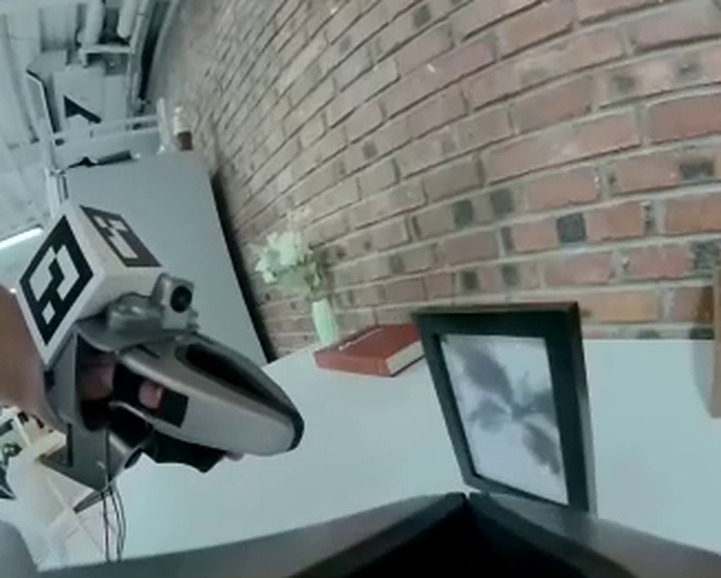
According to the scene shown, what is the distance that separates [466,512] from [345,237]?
2.478 ft

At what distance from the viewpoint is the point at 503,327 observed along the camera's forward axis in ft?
0.56

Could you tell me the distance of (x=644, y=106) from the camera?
285 mm

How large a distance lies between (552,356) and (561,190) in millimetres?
351

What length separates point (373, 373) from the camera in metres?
0.57

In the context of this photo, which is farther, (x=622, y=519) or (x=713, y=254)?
(x=713, y=254)

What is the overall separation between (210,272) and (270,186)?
0.41 meters

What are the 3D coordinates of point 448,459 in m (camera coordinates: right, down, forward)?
(0.076, 0.161, 0.283)

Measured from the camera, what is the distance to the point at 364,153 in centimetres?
68.8

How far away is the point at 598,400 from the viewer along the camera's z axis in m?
0.27

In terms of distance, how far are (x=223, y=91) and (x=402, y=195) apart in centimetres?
95.3

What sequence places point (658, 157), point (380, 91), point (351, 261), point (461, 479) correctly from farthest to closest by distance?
point (351, 261) > point (380, 91) > point (658, 157) > point (461, 479)

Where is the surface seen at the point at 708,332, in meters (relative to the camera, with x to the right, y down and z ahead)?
(0.427, 0.041, 0.267)

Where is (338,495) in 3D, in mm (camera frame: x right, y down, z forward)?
(-31, 194, 294)

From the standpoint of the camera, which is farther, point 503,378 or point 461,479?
point 461,479

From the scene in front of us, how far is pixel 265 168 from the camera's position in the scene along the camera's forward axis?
1038mm

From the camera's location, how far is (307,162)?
33.69 inches

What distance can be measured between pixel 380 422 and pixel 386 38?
65.3cm

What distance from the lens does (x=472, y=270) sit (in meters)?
0.55

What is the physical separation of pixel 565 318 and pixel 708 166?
13.66 inches

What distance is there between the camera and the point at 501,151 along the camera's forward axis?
1.500 ft

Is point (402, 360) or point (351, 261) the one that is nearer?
point (402, 360)

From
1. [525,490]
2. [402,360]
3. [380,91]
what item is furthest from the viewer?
[380,91]
